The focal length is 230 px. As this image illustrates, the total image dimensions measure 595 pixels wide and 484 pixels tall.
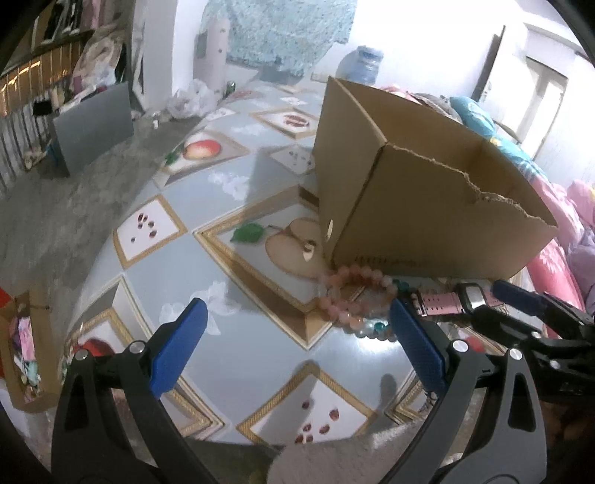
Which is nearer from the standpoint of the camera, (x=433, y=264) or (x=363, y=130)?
(x=363, y=130)

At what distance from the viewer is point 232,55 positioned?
5.029 ft

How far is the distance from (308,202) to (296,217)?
0.028 metres

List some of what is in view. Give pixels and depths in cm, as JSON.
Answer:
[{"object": "pink-strapped watch", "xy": [454, 301], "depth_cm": 17.3}, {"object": "torn cardboard box", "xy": [427, 209], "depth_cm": 13.1}, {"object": "patterned counter", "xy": [231, 268], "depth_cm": 17.0}]

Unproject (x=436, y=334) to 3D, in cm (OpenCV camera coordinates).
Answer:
(5.5, 3.9, 7.3)

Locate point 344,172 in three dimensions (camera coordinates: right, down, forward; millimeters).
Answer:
(33, -48, 162)

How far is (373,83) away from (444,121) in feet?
6.503

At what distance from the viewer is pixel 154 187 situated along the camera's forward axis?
0.683 ft

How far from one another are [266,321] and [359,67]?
221.0 cm

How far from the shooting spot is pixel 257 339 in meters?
0.139

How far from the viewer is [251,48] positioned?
1.513 meters

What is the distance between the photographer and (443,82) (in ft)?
5.458

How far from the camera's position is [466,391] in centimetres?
4.2

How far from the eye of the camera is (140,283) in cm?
14.1

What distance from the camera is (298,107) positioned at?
446 mm

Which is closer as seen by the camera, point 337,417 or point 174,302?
point 337,417

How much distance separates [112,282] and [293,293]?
5.85 inches

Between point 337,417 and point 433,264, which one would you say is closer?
point 337,417
